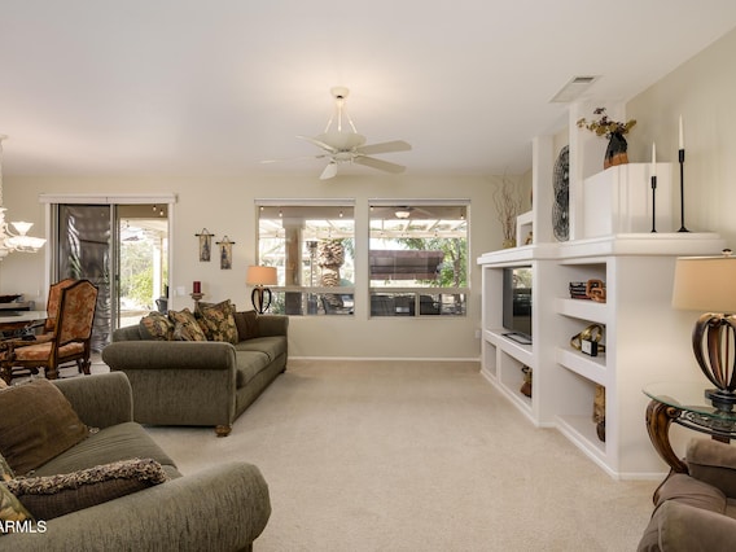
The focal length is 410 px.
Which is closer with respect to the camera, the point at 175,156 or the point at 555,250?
the point at 555,250

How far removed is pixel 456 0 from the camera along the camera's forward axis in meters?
2.03

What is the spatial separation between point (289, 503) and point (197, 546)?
1.21m

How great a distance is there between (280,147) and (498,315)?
3.07m

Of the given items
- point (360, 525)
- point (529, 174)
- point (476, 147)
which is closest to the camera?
point (360, 525)

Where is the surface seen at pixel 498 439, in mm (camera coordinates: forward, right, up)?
(2926, 929, -1170)

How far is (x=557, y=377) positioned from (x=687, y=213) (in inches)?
57.3

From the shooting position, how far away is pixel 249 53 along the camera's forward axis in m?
2.53

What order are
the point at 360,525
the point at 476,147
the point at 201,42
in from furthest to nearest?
the point at 476,147, the point at 201,42, the point at 360,525

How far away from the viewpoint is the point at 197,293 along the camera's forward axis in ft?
17.5

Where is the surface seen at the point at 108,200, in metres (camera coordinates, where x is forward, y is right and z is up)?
(5.57, -3.53, 1.03)

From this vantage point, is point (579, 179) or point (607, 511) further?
point (579, 179)

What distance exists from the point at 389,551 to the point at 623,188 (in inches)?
100

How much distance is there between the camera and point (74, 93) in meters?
3.08

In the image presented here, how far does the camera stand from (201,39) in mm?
2379

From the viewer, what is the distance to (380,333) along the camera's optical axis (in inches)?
220

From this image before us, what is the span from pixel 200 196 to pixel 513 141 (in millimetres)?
4073

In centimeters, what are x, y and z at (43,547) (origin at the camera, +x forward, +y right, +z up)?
(86, -68, -57)

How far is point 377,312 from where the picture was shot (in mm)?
5676

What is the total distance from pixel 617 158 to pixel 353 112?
203 cm

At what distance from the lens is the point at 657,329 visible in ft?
7.88

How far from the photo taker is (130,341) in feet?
10.2

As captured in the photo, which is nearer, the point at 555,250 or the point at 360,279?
the point at 555,250
